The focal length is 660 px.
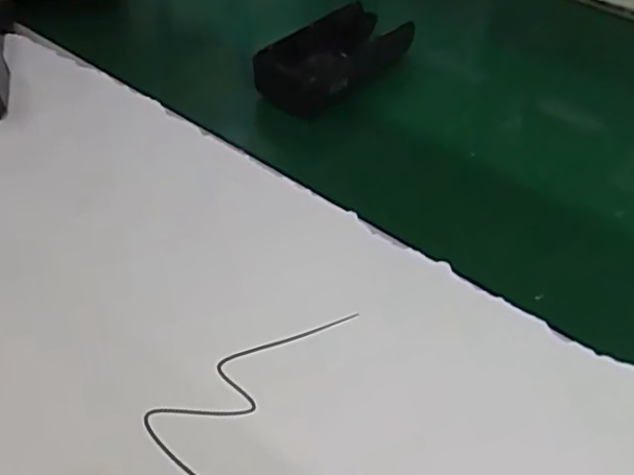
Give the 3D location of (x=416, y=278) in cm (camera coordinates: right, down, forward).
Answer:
(4.0, 1.7, 26.8)

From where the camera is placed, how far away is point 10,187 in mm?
349

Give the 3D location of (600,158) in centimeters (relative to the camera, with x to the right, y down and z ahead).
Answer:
(15.5, -4.3, 36.2)

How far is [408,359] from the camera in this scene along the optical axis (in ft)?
0.82

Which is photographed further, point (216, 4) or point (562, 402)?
point (216, 4)

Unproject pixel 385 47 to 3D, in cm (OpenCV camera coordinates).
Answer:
(4.2, -11.5, 40.1)

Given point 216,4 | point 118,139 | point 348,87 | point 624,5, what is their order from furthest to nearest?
point 216,4 → point 624,5 → point 348,87 → point 118,139

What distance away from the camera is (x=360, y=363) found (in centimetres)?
24.9

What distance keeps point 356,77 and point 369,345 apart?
19.1 cm

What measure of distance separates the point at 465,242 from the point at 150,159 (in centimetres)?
17.6

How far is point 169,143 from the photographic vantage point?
340 millimetres

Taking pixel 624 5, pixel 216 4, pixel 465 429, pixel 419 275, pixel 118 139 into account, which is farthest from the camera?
pixel 216 4

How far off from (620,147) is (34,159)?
0.32m

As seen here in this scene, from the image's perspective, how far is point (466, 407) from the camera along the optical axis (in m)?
0.24

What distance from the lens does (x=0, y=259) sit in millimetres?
367

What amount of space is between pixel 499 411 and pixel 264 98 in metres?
0.24

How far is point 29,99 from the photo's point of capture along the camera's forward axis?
0.36 meters

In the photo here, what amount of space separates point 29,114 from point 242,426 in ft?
0.72

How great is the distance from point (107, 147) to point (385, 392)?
198 millimetres

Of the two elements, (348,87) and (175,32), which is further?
(175,32)

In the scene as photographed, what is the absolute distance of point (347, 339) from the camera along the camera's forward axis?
255 mm

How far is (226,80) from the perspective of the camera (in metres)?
1.07

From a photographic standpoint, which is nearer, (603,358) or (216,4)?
(603,358)
